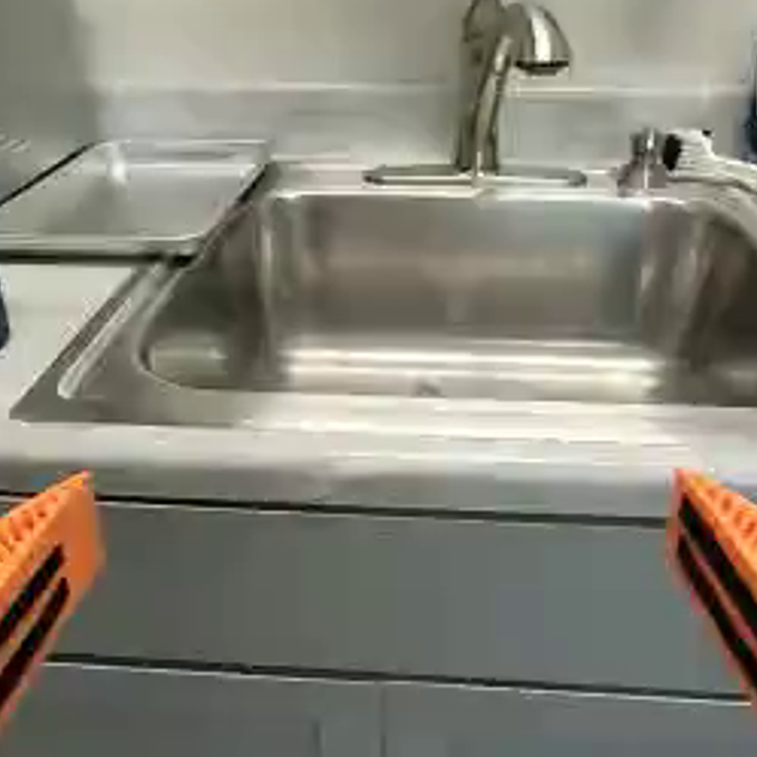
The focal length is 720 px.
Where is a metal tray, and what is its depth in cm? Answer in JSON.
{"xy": [129, 199], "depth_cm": 74.5}
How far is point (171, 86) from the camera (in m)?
0.861
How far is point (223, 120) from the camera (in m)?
0.869
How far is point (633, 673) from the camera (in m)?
0.463
